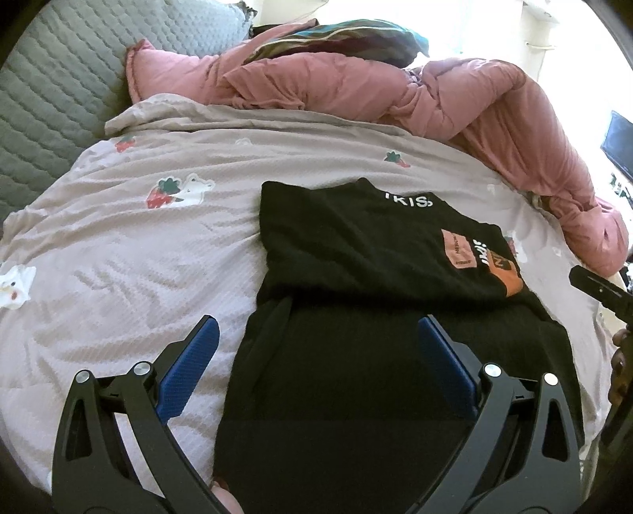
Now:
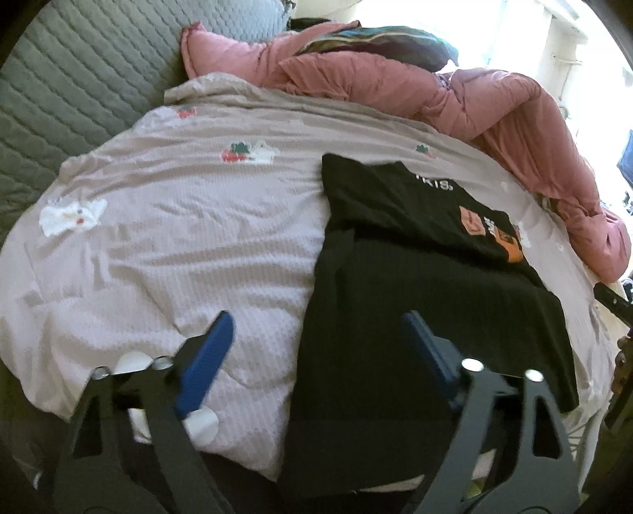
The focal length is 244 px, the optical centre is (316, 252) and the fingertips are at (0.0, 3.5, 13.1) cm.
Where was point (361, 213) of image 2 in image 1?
[301, 271]
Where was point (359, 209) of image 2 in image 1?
[300, 264]
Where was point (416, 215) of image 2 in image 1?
[382, 259]
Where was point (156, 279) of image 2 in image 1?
[66, 383]
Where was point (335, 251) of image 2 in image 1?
[257, 345]
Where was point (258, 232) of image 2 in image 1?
[168, 312]
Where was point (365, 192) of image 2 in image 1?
[312, 234]
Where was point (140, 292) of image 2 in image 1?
[57, 393]
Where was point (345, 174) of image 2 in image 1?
[288, 210]
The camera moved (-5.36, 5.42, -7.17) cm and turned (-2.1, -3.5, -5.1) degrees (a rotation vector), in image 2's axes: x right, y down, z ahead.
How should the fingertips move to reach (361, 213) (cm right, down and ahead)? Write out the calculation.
Same point in image 1: (301, 271)
Lens distortion: small
Corrected for the turn = (301, 271) rotated by (2.1, 3.5, 5.1) degrees = (315, 261)
Shift in y = 261 − 213 = 48 px
Pixels from centre = 261 − 252 = 9 px
Depth = (focal length × move down − pixels from centre × move ahead) / shift = (244 × 5.42 − 9 × (-7.17)) / 48 = (1322.48 − (-64.53)) / 48 = 1387.01 / 48 = 28.9 cm
Right of the camera = (x − centre x) × depth / focal length = (361 − 316) × 28.9 / 244 = 5.3 cm
Down from the camera = (y − centre y) × depth / focal length = (213 − 252) × 28.9 / 244 = -4.6 cm
From the fingertips = (right, down, depth) − fingertips = (5.3, -4.6, 28.9) − (0.0, 3.5, 13.1) = (5.3, -8.1, 15.8) cm
Between the fingers? no
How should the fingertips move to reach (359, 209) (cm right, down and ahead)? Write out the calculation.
Same point in image 1: (300, 264)
Lens distortion: small
Corrected for the turn = (300, 264) rotated by (2.1, 3.5, 5.1) degrees = (314, 254)
Shift in x = 314 − 359 = -45 px
Pixels from centre = 314 − 316 = -2 px
Depth = (focal length × move right − pixels from centre × move ahead) / shift = (244 × (-5.36) − (-2) × (-7.17)) / (-45) = (-1307.84 − 14.34) / (-45) = -1322.18 / (-45) = 29.4 cm
Right of the camera ≈ 5.3 cm
Down from the camera ≈ -5.3 cm
From the fingertips = (right, down, depth) − fingertips = (5.3, -5.3, 29.4) − (0.0, 3.5, 13.1) = (5.3, -8.8, 16.3) cm
Between the fingers? no
